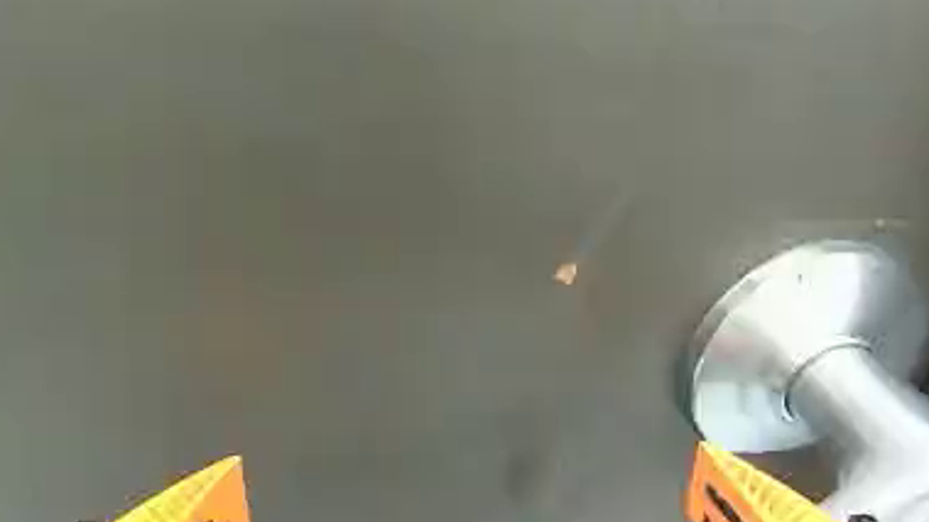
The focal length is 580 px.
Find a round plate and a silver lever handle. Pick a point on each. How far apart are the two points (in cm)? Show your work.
Round plate: pixel (822, 295), depth ≈ 19.6 cm
Silver lever handle: pixel (800, 351), depth ≈ 19.8 cm
Gap across the image ≈ 2.0 cm
Depth gap = 19.8 - 19.6 = 0.2 cm
Distance = √(gap across the image² + depth gap²) = √(2.0² + 0.2²) = 2.0 cm
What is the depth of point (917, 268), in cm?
20.6
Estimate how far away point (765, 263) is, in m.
0.20
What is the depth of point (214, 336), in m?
0.18
